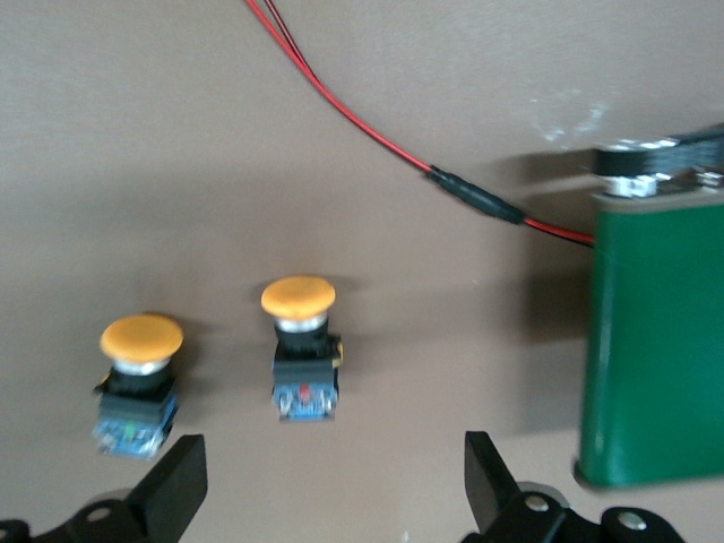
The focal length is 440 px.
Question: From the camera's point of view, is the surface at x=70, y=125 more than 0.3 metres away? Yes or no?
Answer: No

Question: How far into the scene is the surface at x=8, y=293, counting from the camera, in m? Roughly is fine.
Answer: Approximately 0.24 metres.

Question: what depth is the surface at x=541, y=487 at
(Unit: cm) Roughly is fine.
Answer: It's roughly 32 centimetres from the lens.

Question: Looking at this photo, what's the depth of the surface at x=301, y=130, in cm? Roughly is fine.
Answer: Estimated at 22 centimetres.

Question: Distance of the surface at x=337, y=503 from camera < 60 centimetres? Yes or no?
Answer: Yes

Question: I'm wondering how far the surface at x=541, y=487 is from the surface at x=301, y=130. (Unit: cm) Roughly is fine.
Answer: About 29 centimetres.

